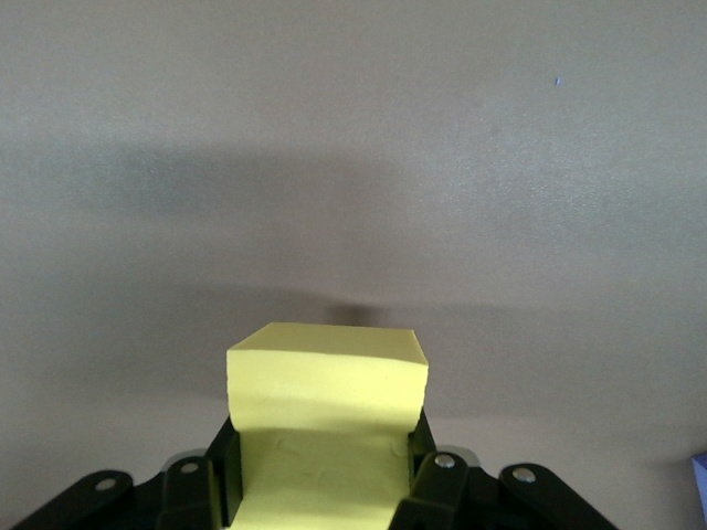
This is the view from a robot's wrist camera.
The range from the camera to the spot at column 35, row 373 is 0.239 meters.
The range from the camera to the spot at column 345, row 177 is 0.212 meters.
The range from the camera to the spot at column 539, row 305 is 0.222 meters.
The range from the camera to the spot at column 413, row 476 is 0.122 meters.
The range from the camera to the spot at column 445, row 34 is 0.198 meters.
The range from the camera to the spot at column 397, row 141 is 0.208 meters.
